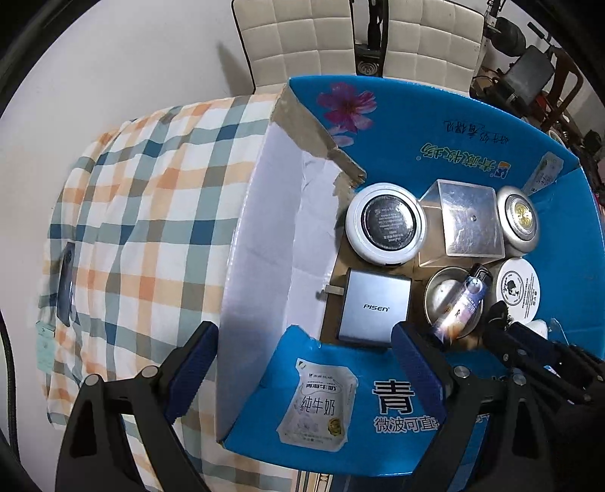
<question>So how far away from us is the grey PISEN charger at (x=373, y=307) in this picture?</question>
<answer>17.2 centimetres</answer>
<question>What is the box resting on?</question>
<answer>It is resting on a surface covered with a checked cloth.</answer>
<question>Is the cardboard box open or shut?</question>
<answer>The cardboard box is open.</answer>
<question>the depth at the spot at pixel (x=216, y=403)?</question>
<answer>9.7 centimetres</answer>
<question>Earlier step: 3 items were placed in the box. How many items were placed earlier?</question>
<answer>3 items were placed in the box earlier.</answer>
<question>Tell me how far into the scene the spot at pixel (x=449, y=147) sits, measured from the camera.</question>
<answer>16.5 centimetres</answer>
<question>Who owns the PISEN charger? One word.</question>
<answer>Unknown</answer>
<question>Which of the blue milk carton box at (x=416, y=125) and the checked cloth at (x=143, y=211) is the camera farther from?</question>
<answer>The checked cloth</answer>
